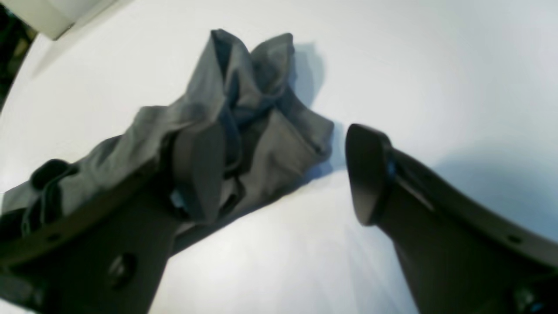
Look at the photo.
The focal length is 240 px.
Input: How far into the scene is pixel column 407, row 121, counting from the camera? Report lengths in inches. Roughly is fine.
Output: Approximately 7 inches.
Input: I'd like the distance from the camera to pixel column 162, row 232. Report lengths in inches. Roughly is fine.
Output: Approximately 3 inches.
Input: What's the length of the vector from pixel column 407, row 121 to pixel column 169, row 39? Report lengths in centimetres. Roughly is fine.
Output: Approximately 34 centimetres.
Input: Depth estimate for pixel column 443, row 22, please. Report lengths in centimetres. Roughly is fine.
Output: Approximately 20 centimetres.
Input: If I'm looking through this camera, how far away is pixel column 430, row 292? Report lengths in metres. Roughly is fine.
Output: Approximately 0.07 metres.
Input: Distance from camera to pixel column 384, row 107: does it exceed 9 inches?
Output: No.
